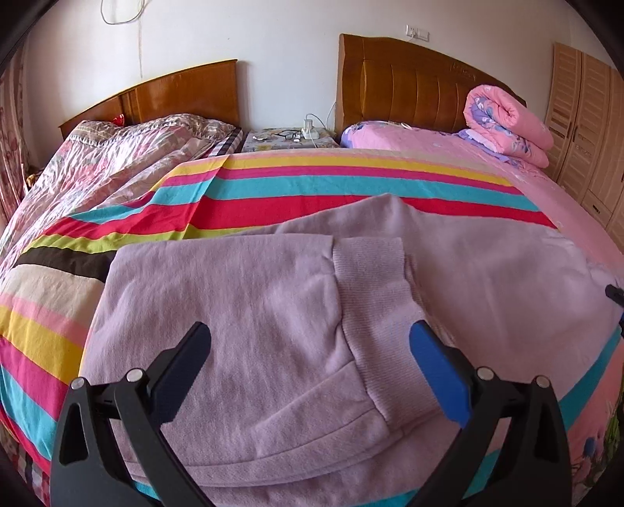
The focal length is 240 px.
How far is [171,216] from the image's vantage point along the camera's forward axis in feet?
0.950

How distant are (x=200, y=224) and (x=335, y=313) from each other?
0.679 ft

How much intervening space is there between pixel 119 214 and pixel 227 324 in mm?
379

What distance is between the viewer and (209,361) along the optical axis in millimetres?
134

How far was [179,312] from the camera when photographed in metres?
0.153

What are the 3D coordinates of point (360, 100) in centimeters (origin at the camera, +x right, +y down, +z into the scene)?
(29.4, -93.7, 120.4)

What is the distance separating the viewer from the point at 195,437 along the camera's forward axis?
98mm

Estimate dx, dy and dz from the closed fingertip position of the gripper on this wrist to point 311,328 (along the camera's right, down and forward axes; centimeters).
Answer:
(0.0, 1.2, 2.1)

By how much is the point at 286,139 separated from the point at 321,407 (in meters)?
1.288

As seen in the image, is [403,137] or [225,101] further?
[225,101]

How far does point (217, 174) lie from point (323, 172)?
0.177 m

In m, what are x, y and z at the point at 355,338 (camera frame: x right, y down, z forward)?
(0.028, 0.052, 0.145)

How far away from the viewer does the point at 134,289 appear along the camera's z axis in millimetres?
158

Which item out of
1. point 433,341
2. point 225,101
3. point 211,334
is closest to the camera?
point 433,341

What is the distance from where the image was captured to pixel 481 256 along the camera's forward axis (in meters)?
0.231

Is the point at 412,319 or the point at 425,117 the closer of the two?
the point at 412,319

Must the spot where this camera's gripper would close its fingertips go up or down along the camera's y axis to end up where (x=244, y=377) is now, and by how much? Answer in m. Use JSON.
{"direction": "down", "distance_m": 0.040}

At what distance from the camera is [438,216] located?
0.280 m

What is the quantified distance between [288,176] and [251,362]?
0.984 ft

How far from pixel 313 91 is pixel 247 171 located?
1.249 metres

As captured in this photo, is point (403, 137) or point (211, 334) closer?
point (211, 334)

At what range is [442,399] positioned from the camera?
73 mm

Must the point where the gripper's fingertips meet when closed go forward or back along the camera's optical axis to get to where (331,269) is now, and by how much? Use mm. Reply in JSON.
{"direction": "forward", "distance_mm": 44}

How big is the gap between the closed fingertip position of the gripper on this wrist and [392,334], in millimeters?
58

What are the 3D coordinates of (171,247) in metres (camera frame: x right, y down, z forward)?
(-0.121, -0.008, 0.184)

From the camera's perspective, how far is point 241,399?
121 mm

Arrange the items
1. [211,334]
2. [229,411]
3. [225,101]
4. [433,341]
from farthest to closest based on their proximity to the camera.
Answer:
[225,101] > [211,334] > [229,411] > [433,341]
